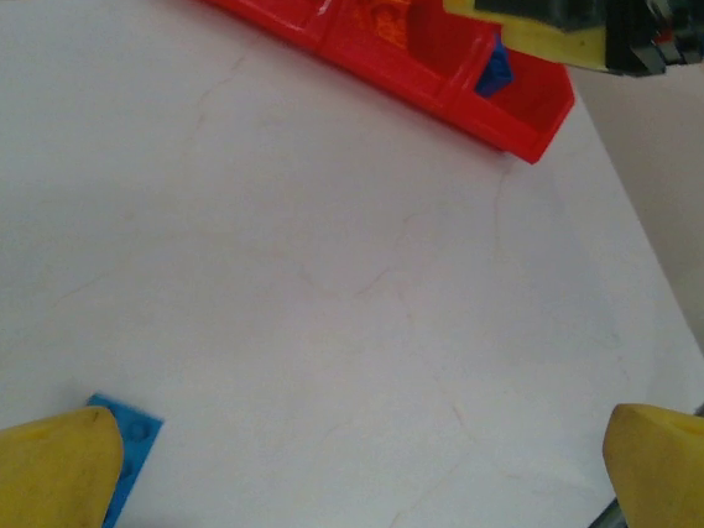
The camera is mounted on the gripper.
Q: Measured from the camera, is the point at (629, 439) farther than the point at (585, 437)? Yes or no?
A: No
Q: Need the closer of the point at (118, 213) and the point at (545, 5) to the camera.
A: The point at (545, 5), by the look of it.
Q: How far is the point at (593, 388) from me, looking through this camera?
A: 17.3 inches.
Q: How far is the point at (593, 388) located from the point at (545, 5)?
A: ~14.4 inches
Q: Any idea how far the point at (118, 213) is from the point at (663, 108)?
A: Around 27.1 inches, point to point.
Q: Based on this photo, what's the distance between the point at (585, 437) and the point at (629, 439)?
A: Estimated: 14.7 inches.
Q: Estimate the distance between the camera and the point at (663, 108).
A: I'd say 25.1 inches.
